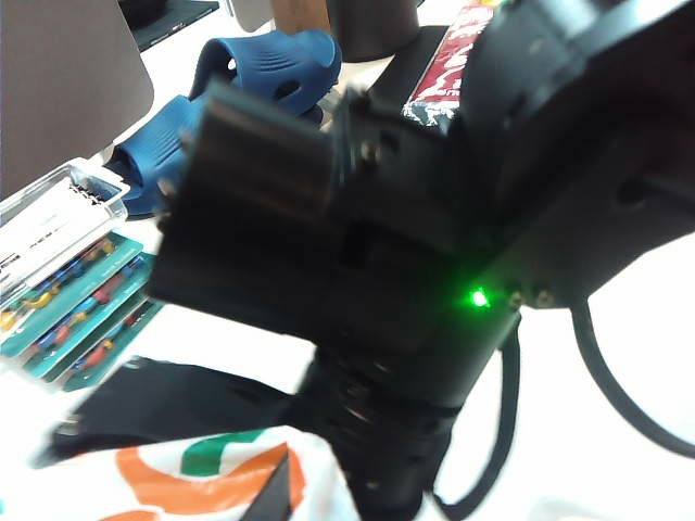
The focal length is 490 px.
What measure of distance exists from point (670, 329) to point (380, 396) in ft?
0.932

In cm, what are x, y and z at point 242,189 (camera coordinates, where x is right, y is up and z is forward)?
(-2.5, 1.6, 11.0)

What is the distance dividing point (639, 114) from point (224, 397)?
0.168 m

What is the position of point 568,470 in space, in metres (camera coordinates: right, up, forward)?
(0.124, -0.122, 0.289)

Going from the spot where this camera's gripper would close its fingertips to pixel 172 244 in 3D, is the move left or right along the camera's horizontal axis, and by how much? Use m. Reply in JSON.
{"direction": "left", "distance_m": 0.033}

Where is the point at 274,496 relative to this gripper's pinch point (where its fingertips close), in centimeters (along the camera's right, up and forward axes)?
(-0.4, 0.0, -1.6)

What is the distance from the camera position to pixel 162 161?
51.3 cm

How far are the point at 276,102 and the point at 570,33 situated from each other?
476 mm

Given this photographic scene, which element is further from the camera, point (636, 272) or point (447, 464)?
point (636, 272)

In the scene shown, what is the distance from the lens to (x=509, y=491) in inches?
11.25

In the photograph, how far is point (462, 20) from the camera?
0.742 metres

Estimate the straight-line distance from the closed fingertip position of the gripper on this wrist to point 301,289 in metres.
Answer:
0.041

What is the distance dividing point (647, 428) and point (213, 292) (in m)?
0.290

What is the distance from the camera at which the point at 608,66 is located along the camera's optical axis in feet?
0.291

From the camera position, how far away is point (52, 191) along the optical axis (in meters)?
0.448

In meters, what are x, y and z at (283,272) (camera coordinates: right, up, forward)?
(-0.017, -0.003, 0.118)

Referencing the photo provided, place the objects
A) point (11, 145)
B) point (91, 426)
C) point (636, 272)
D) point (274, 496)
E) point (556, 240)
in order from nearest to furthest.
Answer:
point (274, 496) → point (556, 240) → point (91, 426) → point (636, 272) → point (11, 145)

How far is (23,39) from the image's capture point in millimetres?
488

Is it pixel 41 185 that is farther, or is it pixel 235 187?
pixel 41 185

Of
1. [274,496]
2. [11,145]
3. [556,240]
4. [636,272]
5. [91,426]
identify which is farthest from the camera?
[11,145]

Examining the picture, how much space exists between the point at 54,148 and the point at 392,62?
0.438 m

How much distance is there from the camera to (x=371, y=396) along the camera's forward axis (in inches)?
5.99

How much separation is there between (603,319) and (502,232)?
285mm

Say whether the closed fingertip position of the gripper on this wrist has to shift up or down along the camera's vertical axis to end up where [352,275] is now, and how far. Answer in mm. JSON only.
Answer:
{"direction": "up", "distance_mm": 35}

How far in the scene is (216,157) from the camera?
11.0cm

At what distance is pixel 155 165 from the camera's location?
0.511m
